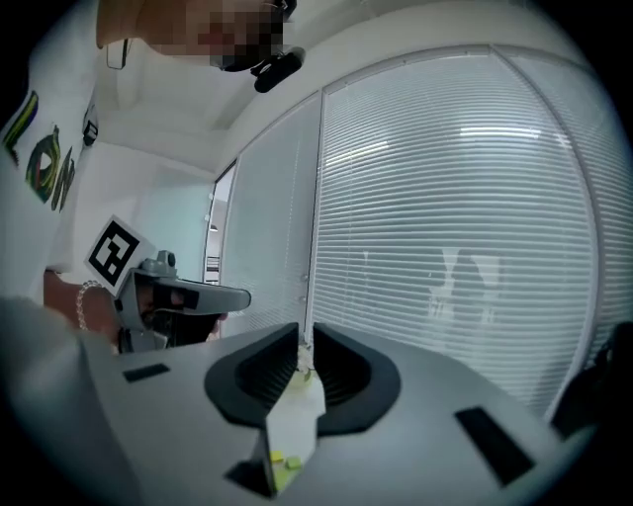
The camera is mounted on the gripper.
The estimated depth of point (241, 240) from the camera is 109 cm.
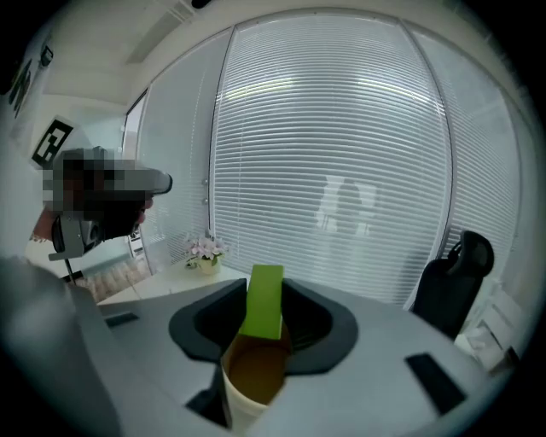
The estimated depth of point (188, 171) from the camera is 64 cm.
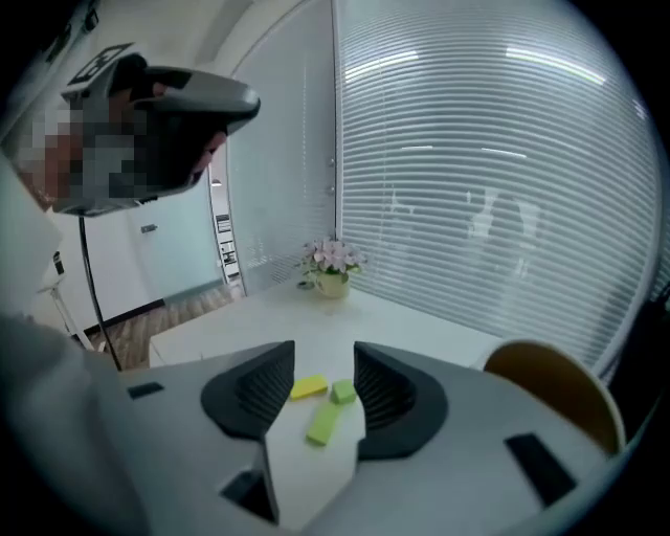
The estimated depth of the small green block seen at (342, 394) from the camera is 20 cm.
